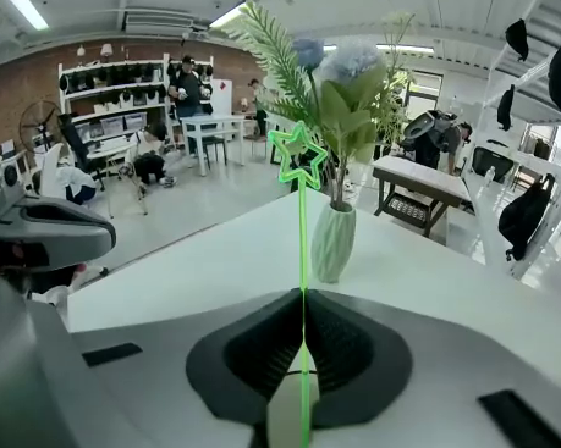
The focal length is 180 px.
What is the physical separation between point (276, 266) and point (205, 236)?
168mm

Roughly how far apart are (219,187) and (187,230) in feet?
3.196

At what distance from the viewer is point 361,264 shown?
0.336m

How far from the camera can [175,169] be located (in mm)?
3109

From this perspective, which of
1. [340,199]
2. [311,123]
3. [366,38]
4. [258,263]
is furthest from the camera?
[366,38]

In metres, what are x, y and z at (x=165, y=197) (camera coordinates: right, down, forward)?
(-1.541, -0.323, 2.278)

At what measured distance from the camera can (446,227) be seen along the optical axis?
1627 millimetres

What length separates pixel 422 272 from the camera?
0.310m

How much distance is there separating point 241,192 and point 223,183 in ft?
1.332

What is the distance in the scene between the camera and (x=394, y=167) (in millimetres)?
1229

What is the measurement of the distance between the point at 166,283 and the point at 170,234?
1.690 m

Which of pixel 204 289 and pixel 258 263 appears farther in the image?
pixel 258 263

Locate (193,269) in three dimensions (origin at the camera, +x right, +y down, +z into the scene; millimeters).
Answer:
(-153, 82, 316)

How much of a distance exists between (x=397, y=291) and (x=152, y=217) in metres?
2.324

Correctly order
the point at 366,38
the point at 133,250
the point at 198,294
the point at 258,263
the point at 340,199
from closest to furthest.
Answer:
the point at 340,199 < the point at 198,294 < the point at 258,263 < the point at 133,250 < the point at 366,38

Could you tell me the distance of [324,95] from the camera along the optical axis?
0.455 ft

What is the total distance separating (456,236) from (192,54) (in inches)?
250.96

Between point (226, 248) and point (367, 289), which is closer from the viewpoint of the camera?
point (367, 289)

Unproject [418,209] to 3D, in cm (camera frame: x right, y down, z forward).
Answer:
(130.9, -10.8, 147.6)

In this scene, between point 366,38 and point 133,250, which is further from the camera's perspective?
point 366,38

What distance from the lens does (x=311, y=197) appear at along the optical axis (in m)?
0.556

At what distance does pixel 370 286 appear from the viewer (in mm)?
294

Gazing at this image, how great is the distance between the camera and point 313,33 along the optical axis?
3.304 meters
